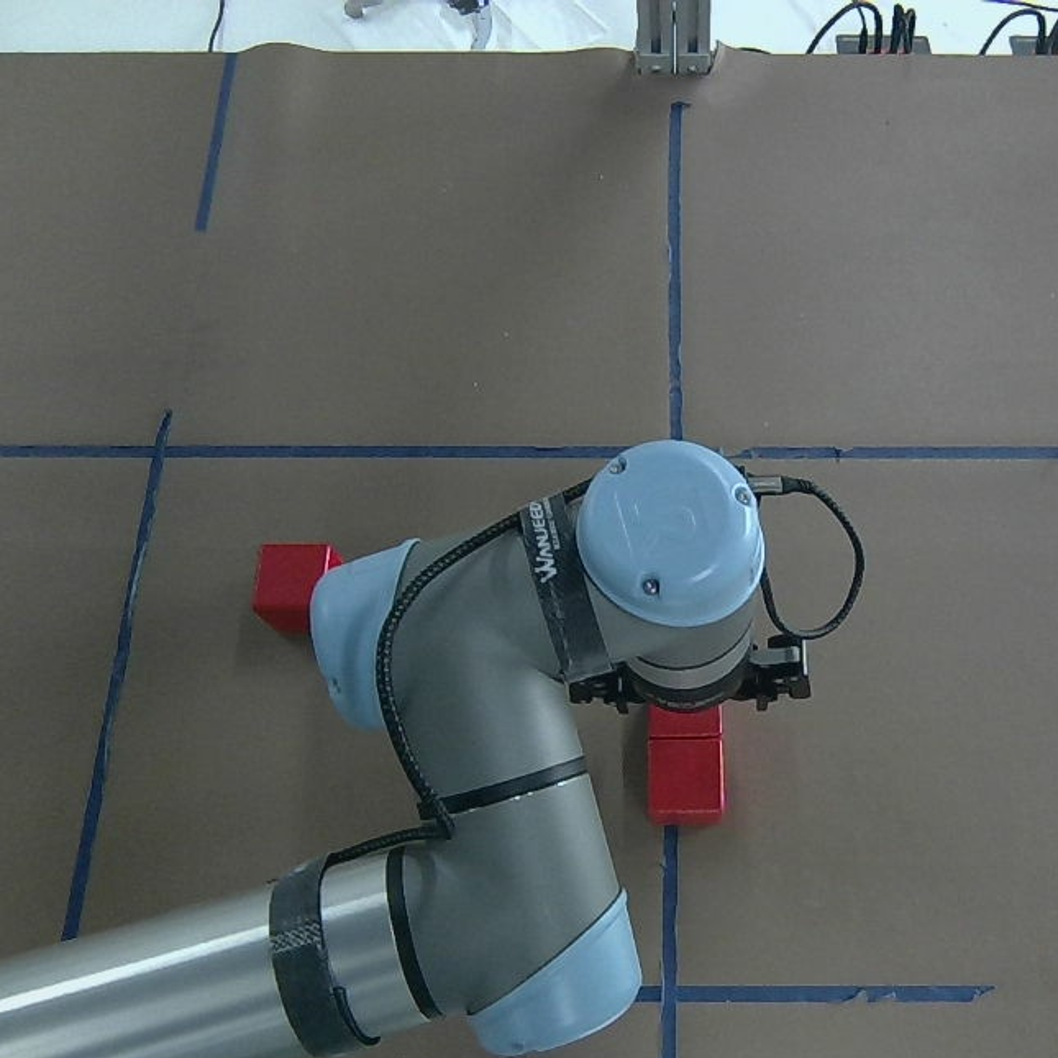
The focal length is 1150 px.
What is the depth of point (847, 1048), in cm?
74.5
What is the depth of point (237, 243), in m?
0.96
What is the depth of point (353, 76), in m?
1.03
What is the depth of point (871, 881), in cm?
78.6
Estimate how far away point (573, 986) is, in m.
0.47
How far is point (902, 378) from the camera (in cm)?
92.7
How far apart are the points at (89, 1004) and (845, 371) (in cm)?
68.6
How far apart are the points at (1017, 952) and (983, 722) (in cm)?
15.7
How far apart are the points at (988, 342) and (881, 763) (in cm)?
36.4
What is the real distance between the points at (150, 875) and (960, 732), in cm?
57.0
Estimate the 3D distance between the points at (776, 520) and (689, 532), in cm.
42.6
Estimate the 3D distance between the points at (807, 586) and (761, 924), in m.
0.25
